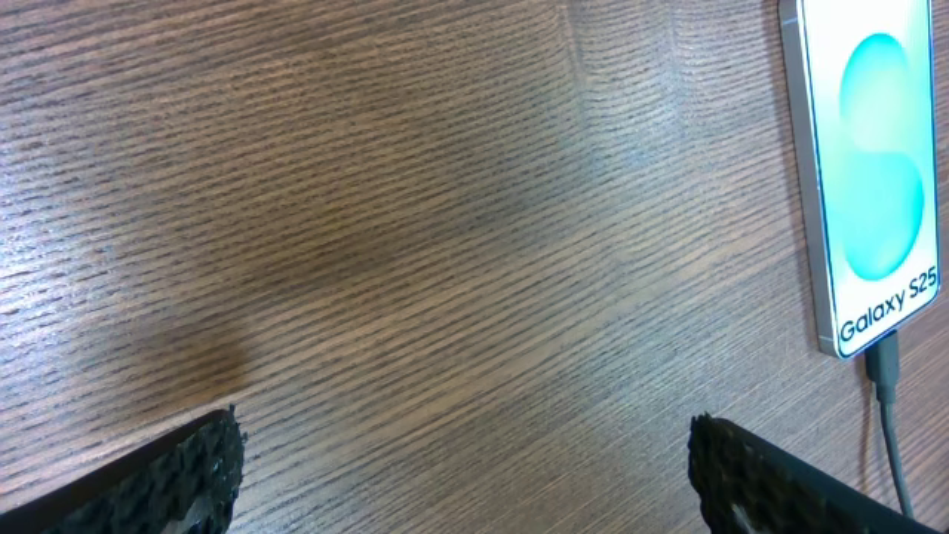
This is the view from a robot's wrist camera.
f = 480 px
from the fingertips, is the phone @ 857,42 under 9cm away
(Y/N) -> N
